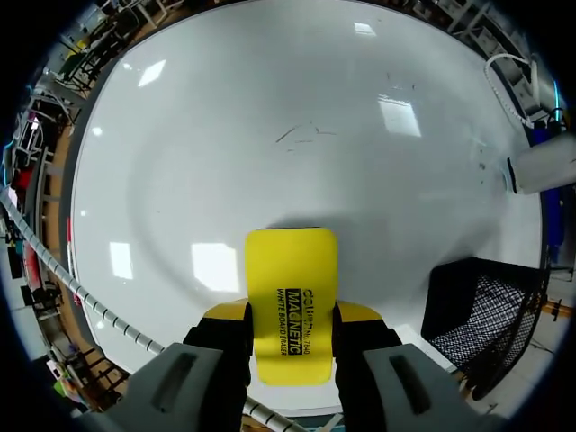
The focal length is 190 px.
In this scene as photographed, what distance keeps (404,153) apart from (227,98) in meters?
0.157

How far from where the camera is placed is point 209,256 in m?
0.129

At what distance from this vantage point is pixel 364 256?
12.6 cm

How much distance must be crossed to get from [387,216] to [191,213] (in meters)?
0.147

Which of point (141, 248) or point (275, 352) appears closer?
point (275, 352)

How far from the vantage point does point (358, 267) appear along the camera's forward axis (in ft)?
0.414

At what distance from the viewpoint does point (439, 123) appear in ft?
0.420

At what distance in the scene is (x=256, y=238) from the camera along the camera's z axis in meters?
0.097

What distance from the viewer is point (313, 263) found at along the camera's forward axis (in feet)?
0.310

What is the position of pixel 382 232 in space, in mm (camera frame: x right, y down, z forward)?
(65, 9, 127)

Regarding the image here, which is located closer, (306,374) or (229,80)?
(306,374)

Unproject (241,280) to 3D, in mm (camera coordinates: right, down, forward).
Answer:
(-37, 43, 128)

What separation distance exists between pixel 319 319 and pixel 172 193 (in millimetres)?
141

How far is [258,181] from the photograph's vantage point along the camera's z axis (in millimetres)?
130

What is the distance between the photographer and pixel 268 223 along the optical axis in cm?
12.9

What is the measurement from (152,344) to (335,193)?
233 millimetres
